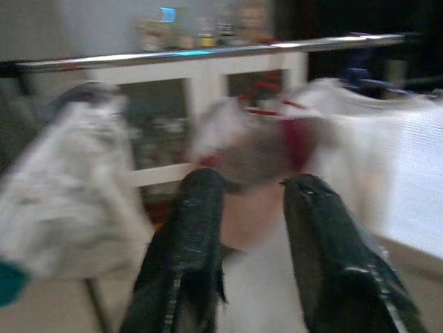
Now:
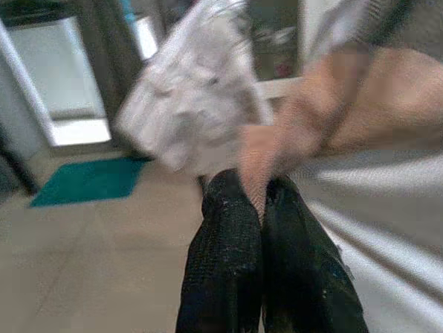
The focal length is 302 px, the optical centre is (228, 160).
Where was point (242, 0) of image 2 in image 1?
[114, 113]
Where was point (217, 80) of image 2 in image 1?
[84, 188]
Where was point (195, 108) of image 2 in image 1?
[64, 214]
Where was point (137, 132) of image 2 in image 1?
[0, 241]
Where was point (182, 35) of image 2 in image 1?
[49, 146]
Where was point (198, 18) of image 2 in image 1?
[66, 131]
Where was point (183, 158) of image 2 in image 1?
[53, 263]
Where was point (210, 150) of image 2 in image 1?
[84, 253]
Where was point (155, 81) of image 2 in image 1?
[20, 189]
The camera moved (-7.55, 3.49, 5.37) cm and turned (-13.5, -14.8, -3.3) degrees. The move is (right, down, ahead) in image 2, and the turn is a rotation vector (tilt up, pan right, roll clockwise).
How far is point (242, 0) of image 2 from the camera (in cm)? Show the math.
Same point in image 1: (114, 113)
Lens distortion: small
Without the rotation = (114, 113) rotated by (13.5, 14.8, 3.3) degrees = (197, 36)
Parallax in x = 197 − 242 = -45 px
Pixels from centre = 197 − 228 = -31 px
Depth = (focal length × move right − pixels from centre × move ahead) / parallax = (302 × (-7.55) − (-31) × 5.37) / (-45) = (-2280.1 − (-166.47)) / (-45) = -2113.63 / (-45) = 47.0 cm
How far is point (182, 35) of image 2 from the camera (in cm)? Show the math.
Same point in image 1: (49, 146)
Lens distortion: small
Without the rotation = (49, 146) rotated by (13.5, 14.8, 3.3) degrees = (140, 70)
Parallax in x = 140 − 182 = -42 px
Pixels from centre = 140 − 228 = -88 px
Depth = (focal length × move right − pixels from centre × move ahead) / parallax = (302 × (-7.55) − (-88) × 5.37) / (-42) = (-2280.1 − (-472.56)) / (-42) = -1807.54 / (-42) = 43.0 cm
